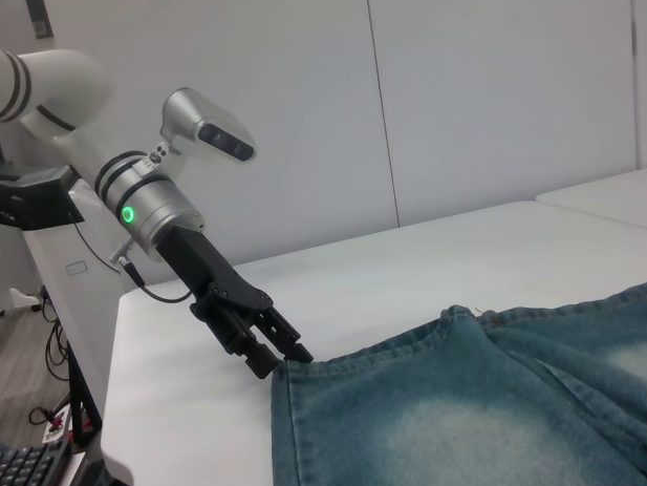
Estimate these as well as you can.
Q: Can you tell if the spot at pixel (150, 281) is more than 1600 mm away from the camera?
a) No
b) Yes
A: a
Q: Given the spot at pixel (428, 106) and the spot at pixel (31, 396), return the one closer to the camera.
a) the spot at pixel (428, 106)
b) the spot at pixel (31, 396)
A: a
Q: Give me the depth of the spot at pixel (469, 218).
a) 1958 mm
b) 920 mm
A: b
Q: What's the as-the-crow-flies distance from the spot at pixel (256, 89) to the spot at pixel (150, 281)?
a) 212 mm
b) 305 mm
c) 439 mm
d) 147 mm
A: b
Q: What's the z-distance of the spot at pixel (293, 176) from the camera?
a) 901 mm
b) 196 mm
c) 326 mm
d) 542 mm
A: a
Q: the camera and the spot at pixel (344, 109) more than 420 mm apart?
a) Yes
b) No
A: a
Q: What's the spatial distance between the spot at pixel (31, 396) and the spot at pixel (469, 218)?
a) 803 mm
b) 1538 mm
c) 2947 mm
A: b
